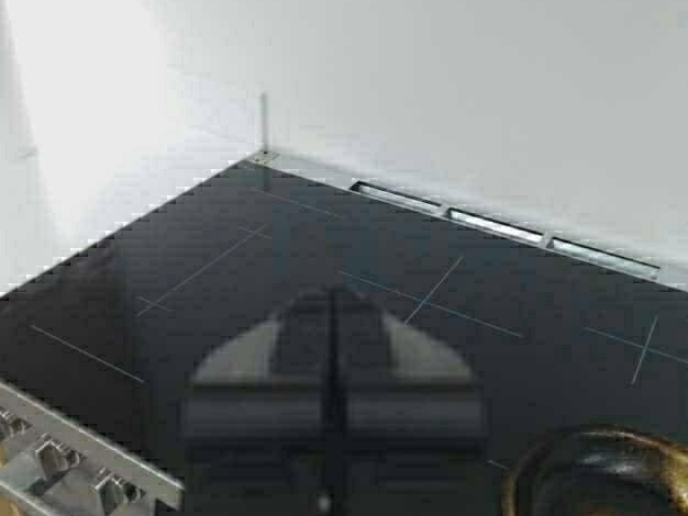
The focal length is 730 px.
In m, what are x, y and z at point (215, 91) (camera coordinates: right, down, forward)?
(-0.200, -0.260, 1.152)

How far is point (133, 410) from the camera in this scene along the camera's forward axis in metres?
0.662

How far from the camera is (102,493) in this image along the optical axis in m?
0.712

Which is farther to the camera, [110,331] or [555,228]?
[555,228]

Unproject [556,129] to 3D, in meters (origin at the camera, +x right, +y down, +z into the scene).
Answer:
(0.254, -0.155, 0.881)

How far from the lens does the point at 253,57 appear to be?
42.63 inches

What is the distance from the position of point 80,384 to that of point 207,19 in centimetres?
62.8

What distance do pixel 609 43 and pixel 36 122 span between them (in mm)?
907

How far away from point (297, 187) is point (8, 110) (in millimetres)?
455

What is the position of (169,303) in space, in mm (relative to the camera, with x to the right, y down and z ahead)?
(-192, 50, 806)

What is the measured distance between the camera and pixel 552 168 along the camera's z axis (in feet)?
2.981

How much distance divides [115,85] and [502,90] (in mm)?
702

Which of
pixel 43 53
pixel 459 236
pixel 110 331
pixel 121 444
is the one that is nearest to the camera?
pixel 121 444

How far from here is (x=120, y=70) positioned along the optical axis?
125.1 cm

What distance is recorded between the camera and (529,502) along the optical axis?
56.1cm

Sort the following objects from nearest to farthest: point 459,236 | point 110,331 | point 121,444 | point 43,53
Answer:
point 121,444 < point 110,331 < point 459,236 < point 43,53

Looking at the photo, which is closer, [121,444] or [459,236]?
[121,444]

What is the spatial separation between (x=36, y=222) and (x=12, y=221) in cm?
3.2

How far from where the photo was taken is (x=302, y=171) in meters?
1.085

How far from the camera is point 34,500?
0.745m

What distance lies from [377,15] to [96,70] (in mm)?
584

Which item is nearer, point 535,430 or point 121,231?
point 535,430

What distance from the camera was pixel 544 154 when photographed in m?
0.906
